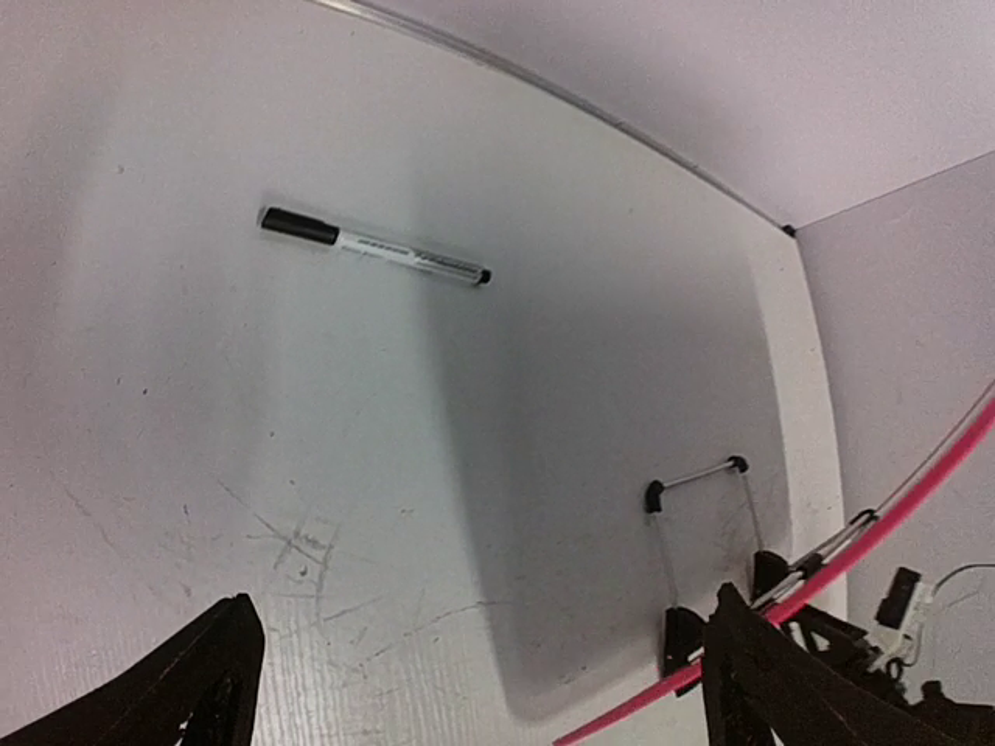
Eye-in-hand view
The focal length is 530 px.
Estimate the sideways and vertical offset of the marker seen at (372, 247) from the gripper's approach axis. Left: 65 mm and up: 21 mm
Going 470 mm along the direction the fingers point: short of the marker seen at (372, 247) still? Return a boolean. False
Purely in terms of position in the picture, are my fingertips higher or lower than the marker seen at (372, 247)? Lower
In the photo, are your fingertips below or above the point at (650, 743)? Above
